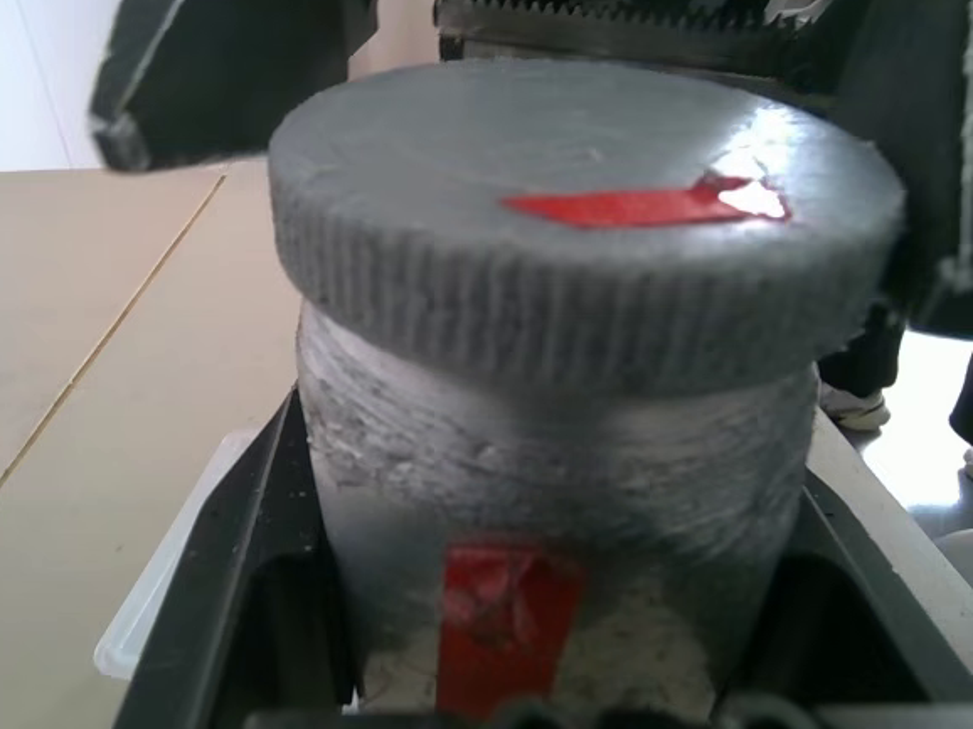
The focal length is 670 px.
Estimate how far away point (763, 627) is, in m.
0.064
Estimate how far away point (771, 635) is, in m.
0.064
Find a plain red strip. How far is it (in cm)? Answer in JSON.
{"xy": [507, 660], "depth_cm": 5.7}
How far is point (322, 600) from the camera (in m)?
0.061
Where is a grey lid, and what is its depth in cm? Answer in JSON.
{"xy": [739, 324], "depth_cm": 5.0}
